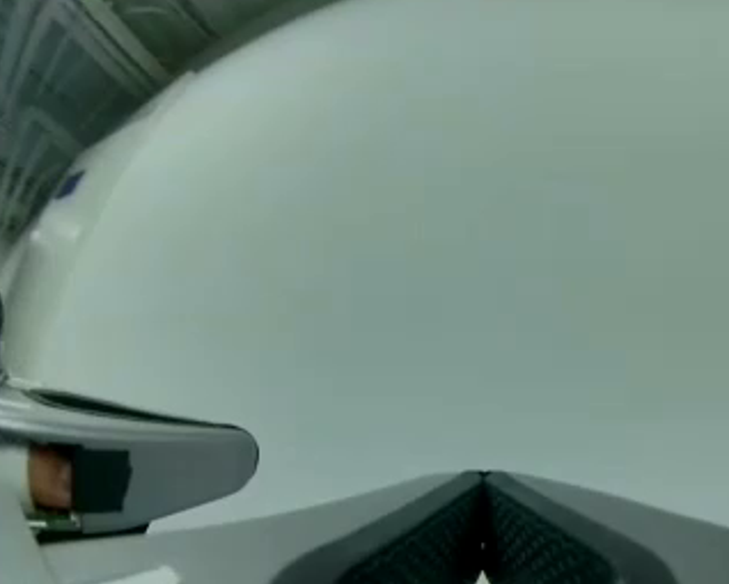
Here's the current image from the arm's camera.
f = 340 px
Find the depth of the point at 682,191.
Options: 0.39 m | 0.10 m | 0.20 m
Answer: 0.20 m
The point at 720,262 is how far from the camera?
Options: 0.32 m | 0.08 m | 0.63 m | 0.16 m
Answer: 0.16 m
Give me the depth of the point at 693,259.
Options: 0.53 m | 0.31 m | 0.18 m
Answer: 0.18 m
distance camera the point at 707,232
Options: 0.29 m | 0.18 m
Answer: 0.18 m
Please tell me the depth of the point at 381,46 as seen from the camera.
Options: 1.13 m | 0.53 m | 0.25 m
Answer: 0.53 m
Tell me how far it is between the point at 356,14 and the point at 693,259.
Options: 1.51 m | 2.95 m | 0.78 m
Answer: 0.78 m
